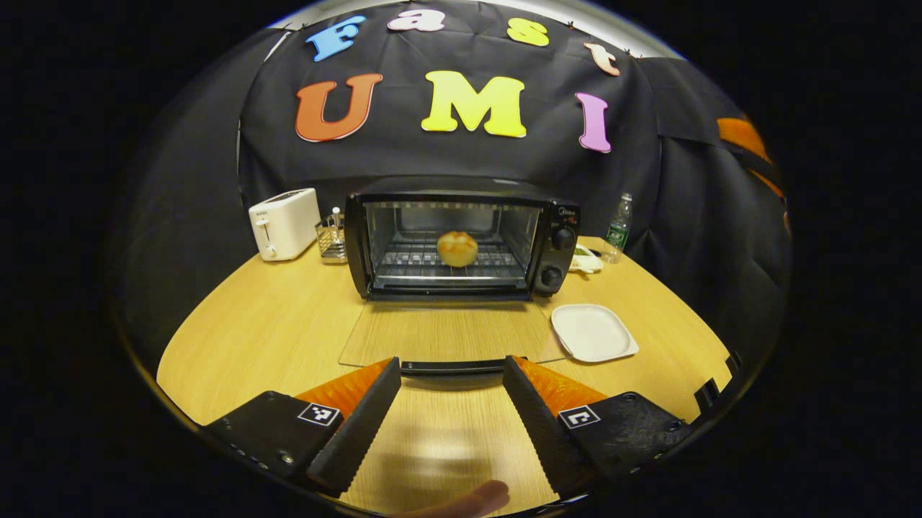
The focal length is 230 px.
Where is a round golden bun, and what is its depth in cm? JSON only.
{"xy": [456, 245], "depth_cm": 35.5}
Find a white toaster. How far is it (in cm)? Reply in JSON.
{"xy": [286, 214], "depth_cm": 39.2}
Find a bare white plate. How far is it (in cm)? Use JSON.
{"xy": [596, 339], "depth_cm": 28.1}
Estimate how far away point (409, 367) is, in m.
0.213
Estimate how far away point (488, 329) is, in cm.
30.8
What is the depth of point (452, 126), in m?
0.574
